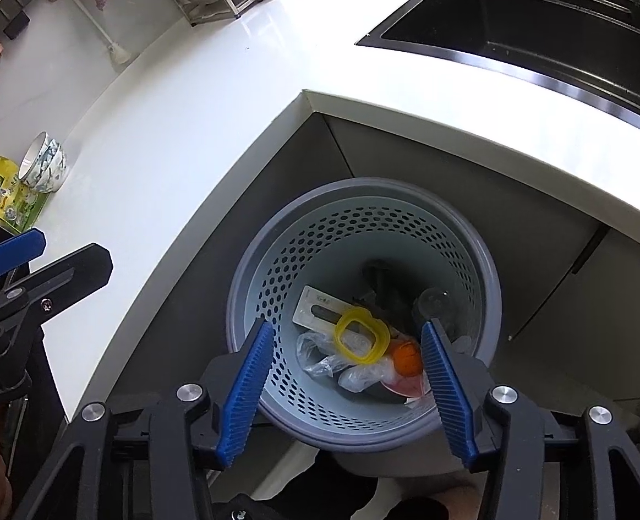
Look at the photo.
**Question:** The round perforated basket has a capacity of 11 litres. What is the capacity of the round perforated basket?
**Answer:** 11 litres

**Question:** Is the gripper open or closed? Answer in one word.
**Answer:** Open

**Question:** What distance separates point (289, 42) from the camera, in cm?
**Answer:** 42.0

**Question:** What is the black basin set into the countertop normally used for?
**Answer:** Washing dishes and food

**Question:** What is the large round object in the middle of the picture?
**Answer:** A grey plastic basket

**Question:** Looking at this photo, what's the depth of point (191, 291), in cm?
**Answer:** 37.3

**Question:** Give me the depth of the spot at (406, 357). Answer in cm.
**Answer:** 40.8

